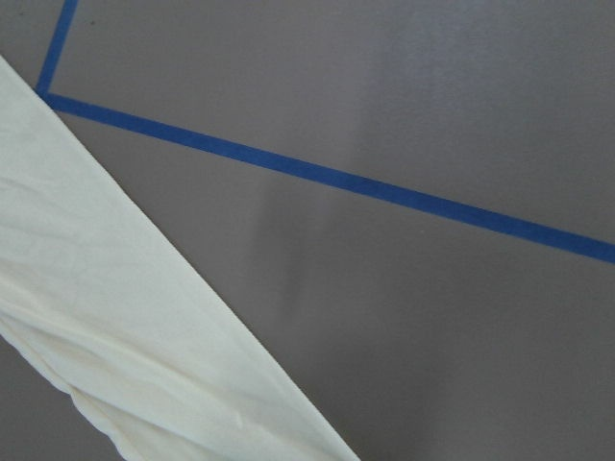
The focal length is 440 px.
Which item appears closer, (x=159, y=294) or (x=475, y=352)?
(x=475, y=352)

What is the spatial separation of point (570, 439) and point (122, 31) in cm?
35.2

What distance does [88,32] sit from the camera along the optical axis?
28.6 centimetres

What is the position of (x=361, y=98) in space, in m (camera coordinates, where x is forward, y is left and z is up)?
(0.259, -0.031, 0.076)

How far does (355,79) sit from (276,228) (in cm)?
9.9

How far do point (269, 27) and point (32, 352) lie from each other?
248mm

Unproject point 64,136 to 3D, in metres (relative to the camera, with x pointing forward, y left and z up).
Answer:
(0.282, 0.155, 0.059)

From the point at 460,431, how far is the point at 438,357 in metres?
0.04

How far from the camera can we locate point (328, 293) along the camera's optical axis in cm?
25.4

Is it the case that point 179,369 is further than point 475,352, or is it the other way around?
point 179,369

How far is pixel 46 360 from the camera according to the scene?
0.27 m

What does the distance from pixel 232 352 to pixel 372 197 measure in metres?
0.12

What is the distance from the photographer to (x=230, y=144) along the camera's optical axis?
0.27m

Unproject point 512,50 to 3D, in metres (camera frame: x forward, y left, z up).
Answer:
(0.249, -0.115, 0.101)

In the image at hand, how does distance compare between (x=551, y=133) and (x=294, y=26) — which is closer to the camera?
(x=551, y=133)

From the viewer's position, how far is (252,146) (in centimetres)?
26.6

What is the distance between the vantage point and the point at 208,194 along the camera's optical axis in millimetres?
267

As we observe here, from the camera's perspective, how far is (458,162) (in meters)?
0.25

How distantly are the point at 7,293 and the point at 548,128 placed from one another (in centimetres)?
33.8

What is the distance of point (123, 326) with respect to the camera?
0.27 meters

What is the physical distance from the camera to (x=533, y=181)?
9.56 inches
